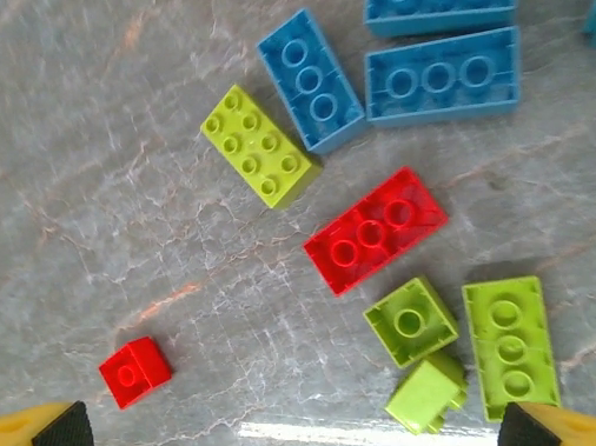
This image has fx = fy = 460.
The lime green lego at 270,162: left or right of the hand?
The answer is left.

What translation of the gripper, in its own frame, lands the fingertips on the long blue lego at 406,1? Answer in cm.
Move 5 cm right, 8 cm up and 17 cm forward.

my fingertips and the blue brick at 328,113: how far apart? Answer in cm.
Around 17 cm to the blue brick at 328,113.

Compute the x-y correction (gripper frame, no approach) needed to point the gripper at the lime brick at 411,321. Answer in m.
The sideways and vertical offset from the gripper's axis to the lime brick at 411,321 is 0.06 m right and 0.05 m down.

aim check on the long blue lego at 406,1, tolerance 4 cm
no

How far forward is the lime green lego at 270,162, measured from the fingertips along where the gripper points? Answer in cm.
17 cm from the fingertips.

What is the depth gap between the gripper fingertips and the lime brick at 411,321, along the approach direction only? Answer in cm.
About 11 cm along the axis.

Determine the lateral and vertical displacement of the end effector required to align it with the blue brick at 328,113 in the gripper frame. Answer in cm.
Aligning the claw with the blue brick at 328,113 in the end effector's frame takes 2 cm right and 3 cm up.

